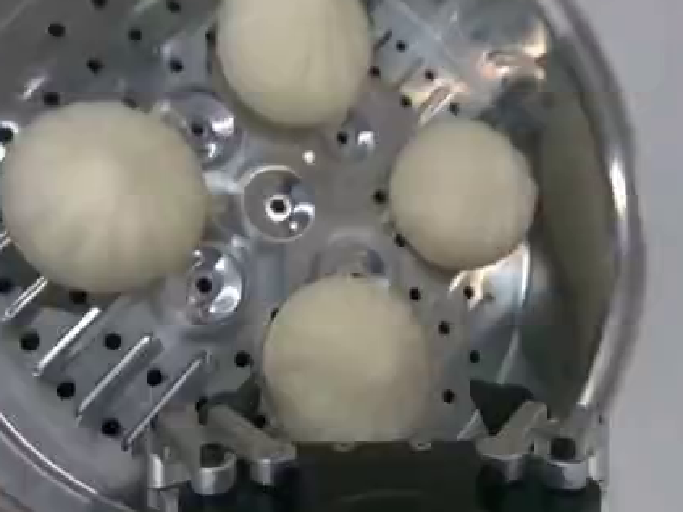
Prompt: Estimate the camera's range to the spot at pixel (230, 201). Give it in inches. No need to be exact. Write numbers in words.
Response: Nine inches.

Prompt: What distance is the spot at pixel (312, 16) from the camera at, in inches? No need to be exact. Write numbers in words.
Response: Eight inches.

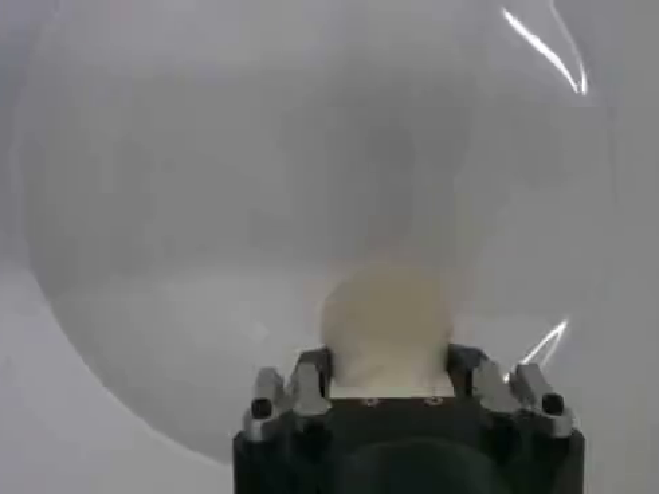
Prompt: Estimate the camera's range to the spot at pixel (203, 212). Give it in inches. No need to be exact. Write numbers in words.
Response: Nine inches.

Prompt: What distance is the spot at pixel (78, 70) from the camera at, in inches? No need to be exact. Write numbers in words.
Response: Nine inches.

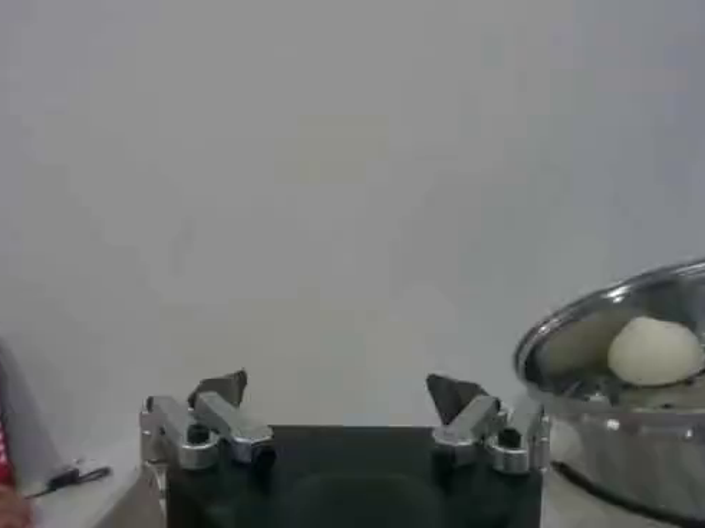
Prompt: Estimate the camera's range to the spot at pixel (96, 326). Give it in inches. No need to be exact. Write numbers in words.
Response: Twenty-eight inches.

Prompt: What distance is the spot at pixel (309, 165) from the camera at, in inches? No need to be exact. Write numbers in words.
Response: Twenty-six inches.

